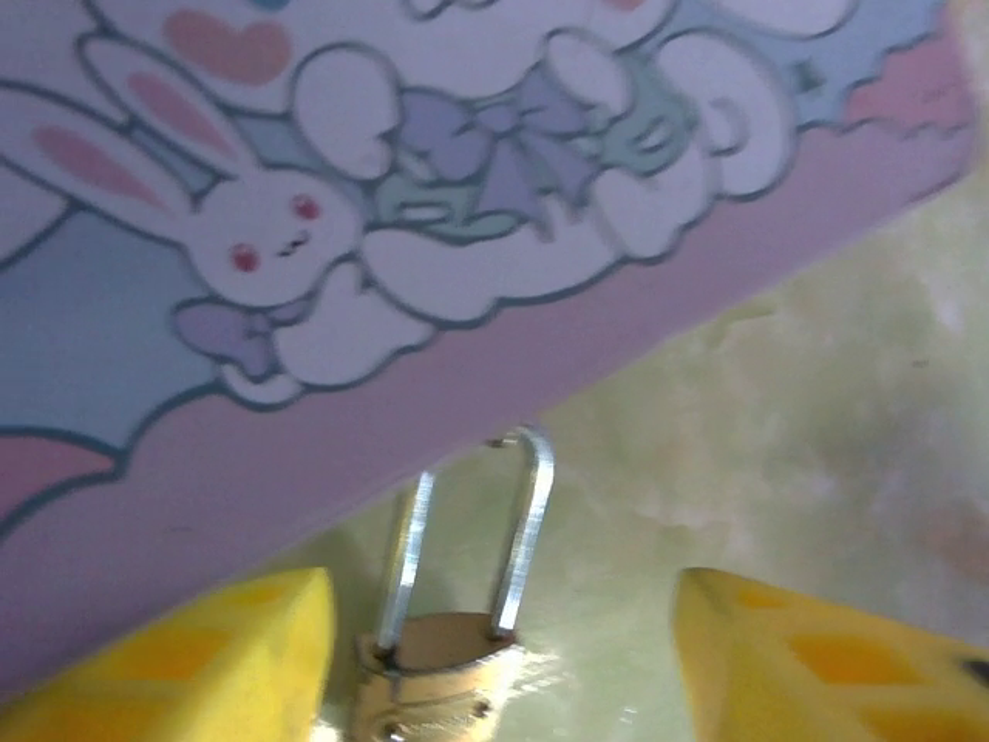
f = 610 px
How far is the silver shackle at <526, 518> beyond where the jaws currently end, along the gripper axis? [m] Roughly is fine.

0.01 metres

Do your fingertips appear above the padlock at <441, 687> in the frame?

yes

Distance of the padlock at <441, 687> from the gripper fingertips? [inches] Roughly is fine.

1 inch

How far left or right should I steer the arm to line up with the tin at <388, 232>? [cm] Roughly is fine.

left by 1 centimetre

